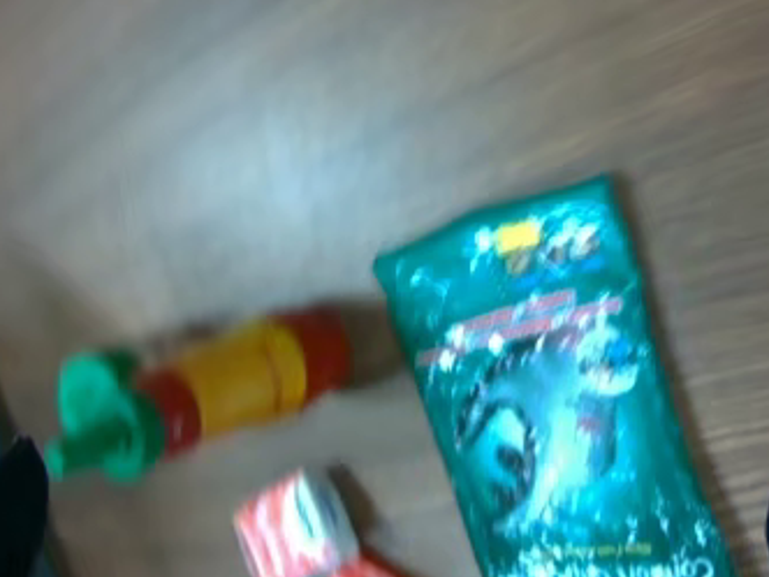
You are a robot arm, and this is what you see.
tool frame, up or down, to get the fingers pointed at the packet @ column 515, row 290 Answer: Down
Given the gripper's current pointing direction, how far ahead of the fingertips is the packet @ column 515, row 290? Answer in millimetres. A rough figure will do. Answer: 258 millimeters
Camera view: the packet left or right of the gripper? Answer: Right
